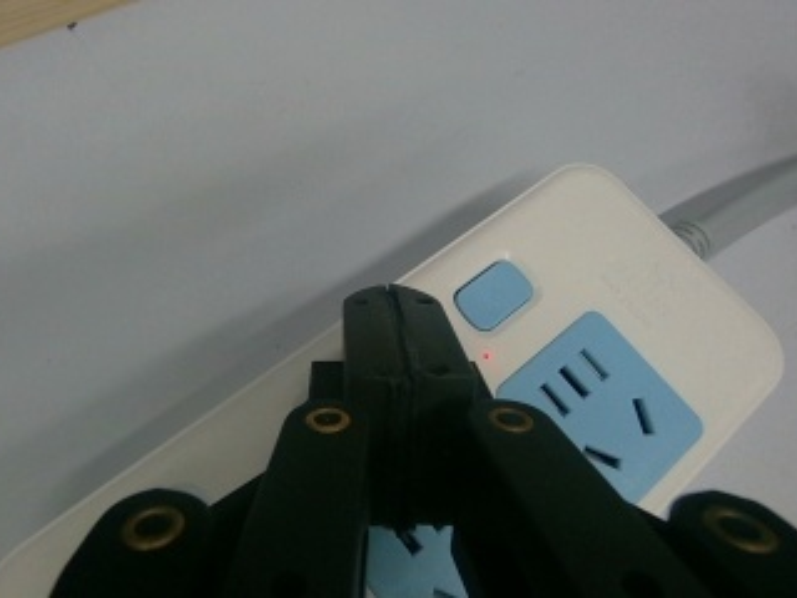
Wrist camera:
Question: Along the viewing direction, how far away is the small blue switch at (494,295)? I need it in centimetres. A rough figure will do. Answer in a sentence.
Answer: Along the camera's viewing axis, the small blue switch at (494,295) is 12 centimetres out.

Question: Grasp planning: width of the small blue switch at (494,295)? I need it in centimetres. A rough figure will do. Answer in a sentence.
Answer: The real-world width of the small blue switch at (494,295) is close to 1 centimetre.

